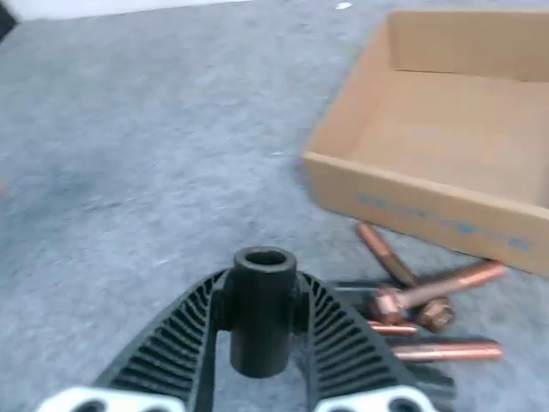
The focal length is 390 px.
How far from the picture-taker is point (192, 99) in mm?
377

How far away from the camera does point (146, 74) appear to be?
1.409 ft

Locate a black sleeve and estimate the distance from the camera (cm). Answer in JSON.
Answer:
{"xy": [263, 300], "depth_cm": 11.3}

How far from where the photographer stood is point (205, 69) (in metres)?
0.403

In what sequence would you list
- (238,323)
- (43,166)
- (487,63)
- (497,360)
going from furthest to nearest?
(43,166), (487,63), (497,360), (238,323)

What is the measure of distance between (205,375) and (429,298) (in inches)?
5.37

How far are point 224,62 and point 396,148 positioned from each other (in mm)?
219

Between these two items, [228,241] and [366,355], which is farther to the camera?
[228,241]

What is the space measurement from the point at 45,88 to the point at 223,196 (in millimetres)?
342

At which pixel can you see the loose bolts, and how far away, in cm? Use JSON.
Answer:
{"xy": [428, 297], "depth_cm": 19.0}

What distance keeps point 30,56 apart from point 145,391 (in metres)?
0.636

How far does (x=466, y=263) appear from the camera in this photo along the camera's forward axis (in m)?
0.214

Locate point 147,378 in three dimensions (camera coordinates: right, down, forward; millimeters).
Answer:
(-29, 37, 82)

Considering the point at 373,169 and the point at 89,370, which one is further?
the point at 89,370

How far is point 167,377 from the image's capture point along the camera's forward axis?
3.27 inches

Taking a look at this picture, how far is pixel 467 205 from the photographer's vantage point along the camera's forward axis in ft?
0.593

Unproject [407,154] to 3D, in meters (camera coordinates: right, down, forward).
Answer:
(0.085, -0.036, 0.265)

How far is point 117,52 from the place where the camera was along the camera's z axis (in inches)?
18.86

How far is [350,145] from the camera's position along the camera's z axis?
0.276 meters
